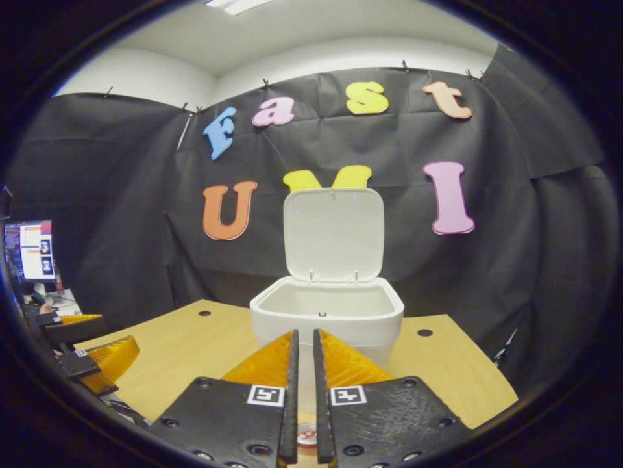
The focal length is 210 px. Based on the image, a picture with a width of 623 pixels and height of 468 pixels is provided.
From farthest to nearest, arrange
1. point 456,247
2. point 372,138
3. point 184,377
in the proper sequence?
1. point 372,138
2. point 456,247
3. point 184,377

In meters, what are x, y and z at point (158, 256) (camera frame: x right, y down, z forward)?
(-0.842, 0.131, 0.908)

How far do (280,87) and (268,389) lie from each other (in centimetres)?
130.0

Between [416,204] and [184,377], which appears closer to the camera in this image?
[184,377]

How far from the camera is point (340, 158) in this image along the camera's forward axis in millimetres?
767

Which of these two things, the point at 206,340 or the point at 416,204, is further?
the point at 416,204

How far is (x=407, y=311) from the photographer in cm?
69.5

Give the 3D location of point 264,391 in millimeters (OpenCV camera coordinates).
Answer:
(-20, 75, 61)

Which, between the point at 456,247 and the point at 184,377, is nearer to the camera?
the point at 184,377

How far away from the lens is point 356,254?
402 millimetres

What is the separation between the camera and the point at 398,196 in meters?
0.691

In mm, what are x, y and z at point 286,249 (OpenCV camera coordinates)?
(-51, 37, 426)

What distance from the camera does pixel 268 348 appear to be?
11.5cm

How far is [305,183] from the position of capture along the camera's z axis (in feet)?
2.628

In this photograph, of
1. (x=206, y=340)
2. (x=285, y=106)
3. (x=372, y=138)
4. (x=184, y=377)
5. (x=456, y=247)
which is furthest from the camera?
(x=285, y=106)

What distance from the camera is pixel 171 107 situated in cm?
87.5

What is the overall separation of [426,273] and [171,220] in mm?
1271

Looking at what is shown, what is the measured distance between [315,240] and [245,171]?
66.7cm

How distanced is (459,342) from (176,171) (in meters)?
1.629

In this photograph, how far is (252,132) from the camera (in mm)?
897

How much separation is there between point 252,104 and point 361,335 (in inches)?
48.89

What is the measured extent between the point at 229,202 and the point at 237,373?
0.924 metres

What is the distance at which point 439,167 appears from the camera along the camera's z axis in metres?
0.623
